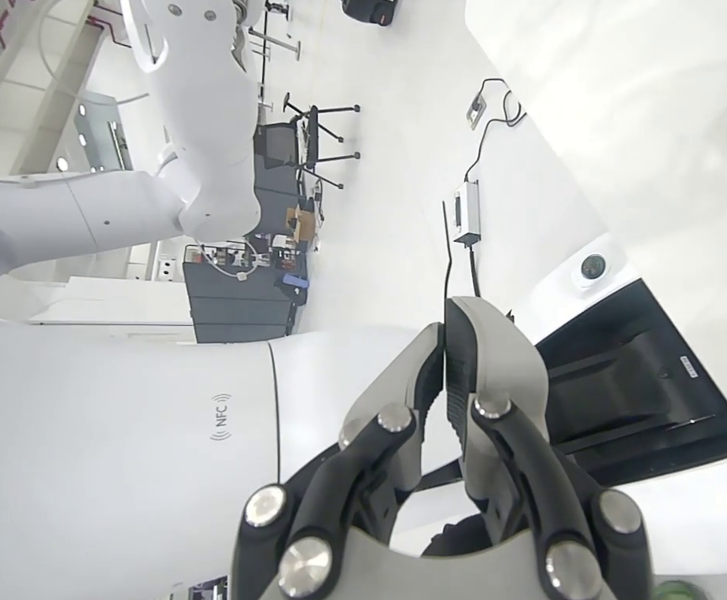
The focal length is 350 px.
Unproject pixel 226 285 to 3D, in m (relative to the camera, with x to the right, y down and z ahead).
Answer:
(-1.531, -0.148, 4.658)

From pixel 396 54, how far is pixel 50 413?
2.841 metres

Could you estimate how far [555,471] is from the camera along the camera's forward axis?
2.45 inches

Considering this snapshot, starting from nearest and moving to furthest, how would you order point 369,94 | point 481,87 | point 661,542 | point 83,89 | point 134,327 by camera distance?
point 661,542 < point 481,87 < point 369,94 < point 134,327 < point 83,89

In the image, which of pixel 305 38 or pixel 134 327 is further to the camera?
pixel 134 327

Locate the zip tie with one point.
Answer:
(448, 247)

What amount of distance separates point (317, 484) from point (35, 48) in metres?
7.886

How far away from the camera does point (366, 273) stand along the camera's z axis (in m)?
2.926

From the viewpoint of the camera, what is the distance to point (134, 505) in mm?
285

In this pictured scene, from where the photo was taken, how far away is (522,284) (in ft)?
4.052

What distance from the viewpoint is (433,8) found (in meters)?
2.037

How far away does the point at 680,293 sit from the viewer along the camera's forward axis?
0.216 m

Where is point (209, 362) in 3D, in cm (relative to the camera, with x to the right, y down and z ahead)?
(-13.0, 5.8, 34.9)

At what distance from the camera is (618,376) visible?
1.885 feet

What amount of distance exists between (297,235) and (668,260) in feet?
14.534

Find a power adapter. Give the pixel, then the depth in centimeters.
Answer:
(465, 211), 150.7 centimeters

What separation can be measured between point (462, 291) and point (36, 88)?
665.0 centimetres

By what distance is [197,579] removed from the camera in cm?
31.5

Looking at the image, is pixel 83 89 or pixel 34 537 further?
pixel 83 89
